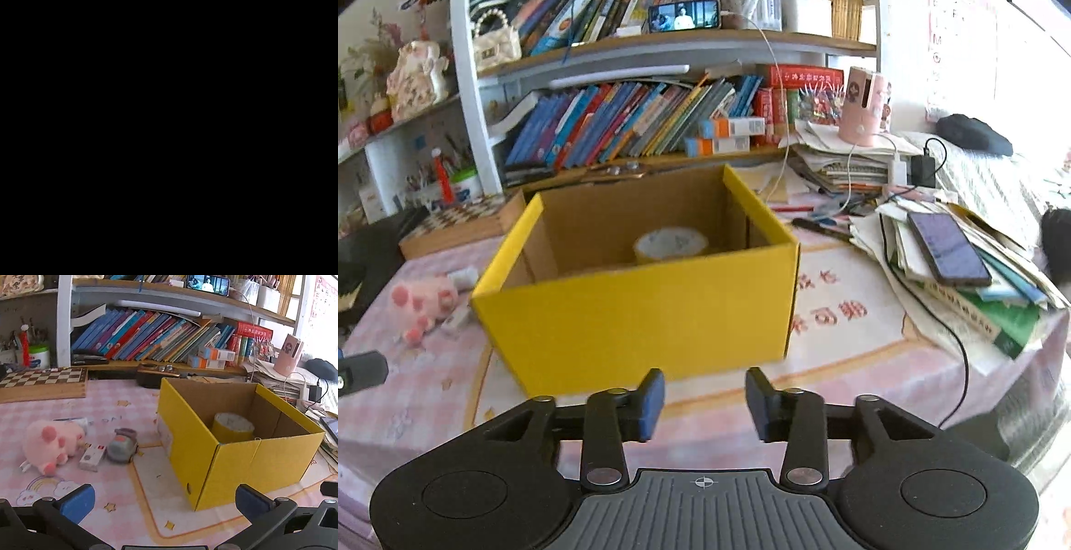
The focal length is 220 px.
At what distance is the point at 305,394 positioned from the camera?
72.1 cm

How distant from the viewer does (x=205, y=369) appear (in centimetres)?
83.2

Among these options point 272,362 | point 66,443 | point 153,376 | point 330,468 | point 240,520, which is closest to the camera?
point 240,520

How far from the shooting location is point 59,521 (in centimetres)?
6.9

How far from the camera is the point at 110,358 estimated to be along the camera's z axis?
2.508 ft

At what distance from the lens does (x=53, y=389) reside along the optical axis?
522 millimetres

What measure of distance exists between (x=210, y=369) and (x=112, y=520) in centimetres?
70.4

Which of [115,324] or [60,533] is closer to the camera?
[60,533]

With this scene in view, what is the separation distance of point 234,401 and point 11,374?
2.164 feet

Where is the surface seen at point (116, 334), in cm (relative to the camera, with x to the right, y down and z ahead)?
(-18.6, -28.0, 73.3)

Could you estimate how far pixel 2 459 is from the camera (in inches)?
12.14

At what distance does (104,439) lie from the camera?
0.413m

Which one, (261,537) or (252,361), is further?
(252,361)

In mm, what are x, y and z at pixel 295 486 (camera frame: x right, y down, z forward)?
(247, 136, 355)

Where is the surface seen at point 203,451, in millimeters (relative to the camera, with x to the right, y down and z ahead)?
(42, 48, 263)

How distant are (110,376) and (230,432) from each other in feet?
1.589

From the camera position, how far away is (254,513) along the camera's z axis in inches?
4.05

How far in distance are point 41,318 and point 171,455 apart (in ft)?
2.680

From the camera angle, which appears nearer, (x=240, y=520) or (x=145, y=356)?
(x=240, y=520)

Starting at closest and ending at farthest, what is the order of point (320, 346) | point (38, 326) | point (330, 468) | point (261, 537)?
point (261, 537), point (330, 468), point (38, 326), point (320, 346)

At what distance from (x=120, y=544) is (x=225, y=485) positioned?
156mm

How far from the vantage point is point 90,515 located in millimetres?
254

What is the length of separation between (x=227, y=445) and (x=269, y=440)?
0.068m
